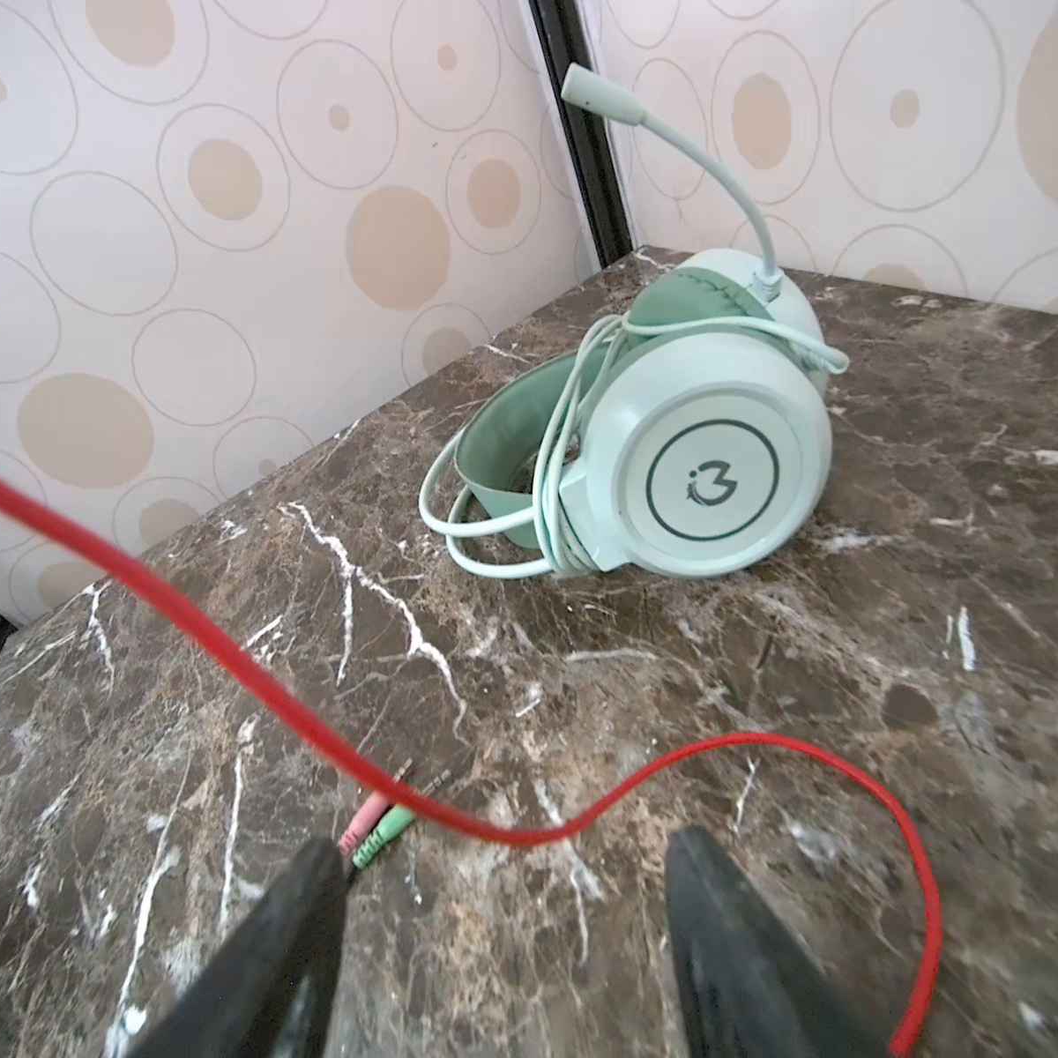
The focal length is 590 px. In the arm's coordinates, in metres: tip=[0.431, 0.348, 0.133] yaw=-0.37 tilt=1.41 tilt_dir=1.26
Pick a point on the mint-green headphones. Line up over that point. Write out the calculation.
Mint-green headphones: at (696, 438)
Spot straight below the gripper: below the image
Error right in the image ≈ 0.065 m
Error up in the image ≈ 0.155 m
Image right, in the arm's axes = (cos(yaw), sin(yaw)) = (cos(-0.37), sin(-0.37)) = (0.932, -0.362)
Image up, in the arm's axes = (-sin(yaw), cos(yaw)) = (0.362, 0.932)
Move = error right × image right + error up × image up = 0.065 × (0.932, -0.362) + 0.155 × (0.362, 0.932) = (0.117, 0.121) m
Goal = tip + move = (0.431, 0.348) + (0.117, 0.121) = (0.548, 0.469) m
Distance to move = √(0.117² + 0.121²) = 0.168 m
Lined up before the move (within 0.02 m)? 0.168 ≥ 0.02, so no
